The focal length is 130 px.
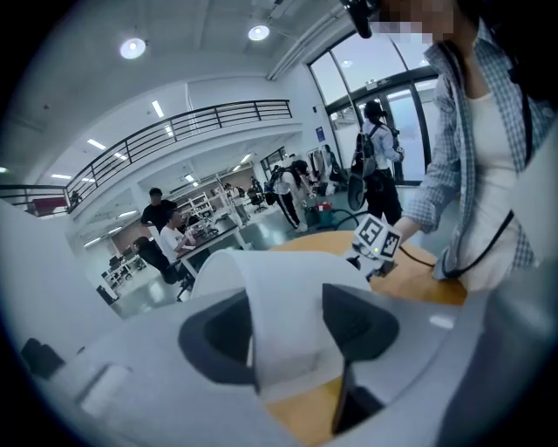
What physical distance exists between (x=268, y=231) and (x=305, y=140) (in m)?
3.257

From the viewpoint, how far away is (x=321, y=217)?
203.9cm

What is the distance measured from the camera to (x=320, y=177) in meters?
3.927

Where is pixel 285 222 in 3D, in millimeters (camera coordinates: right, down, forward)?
(73, -23, 3117)

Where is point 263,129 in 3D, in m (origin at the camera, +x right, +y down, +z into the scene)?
(-0.536, -2.672, 3.260)

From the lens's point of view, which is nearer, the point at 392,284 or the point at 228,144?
the point at 392,284

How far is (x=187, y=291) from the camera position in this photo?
5.753 feet

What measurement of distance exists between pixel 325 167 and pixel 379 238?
3756mm

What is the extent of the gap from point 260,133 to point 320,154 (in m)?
1.819

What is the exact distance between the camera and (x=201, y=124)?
2.545 meters

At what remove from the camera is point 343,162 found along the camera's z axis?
3.583 m

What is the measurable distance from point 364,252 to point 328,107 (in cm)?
435.8

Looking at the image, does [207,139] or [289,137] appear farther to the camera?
[289,137]

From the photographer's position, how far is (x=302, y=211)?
2.156m

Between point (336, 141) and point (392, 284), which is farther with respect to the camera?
point (336, 141)

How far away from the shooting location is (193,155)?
2.530m

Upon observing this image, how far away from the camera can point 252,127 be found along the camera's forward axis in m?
2.994
